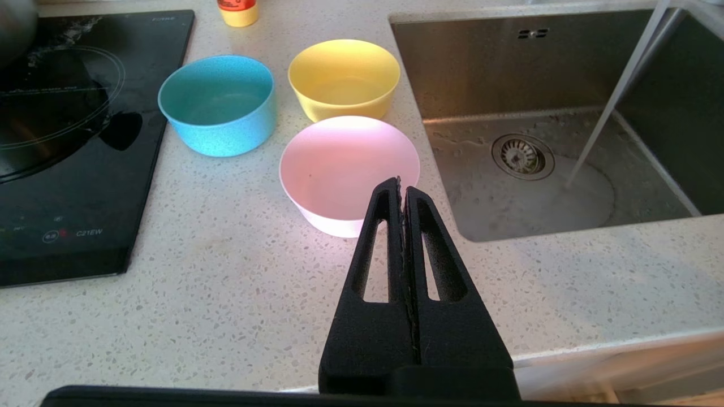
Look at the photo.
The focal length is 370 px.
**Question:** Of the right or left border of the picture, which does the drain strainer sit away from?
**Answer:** left

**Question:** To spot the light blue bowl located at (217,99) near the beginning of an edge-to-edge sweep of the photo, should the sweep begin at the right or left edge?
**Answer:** left

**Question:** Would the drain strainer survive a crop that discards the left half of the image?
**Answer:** yes

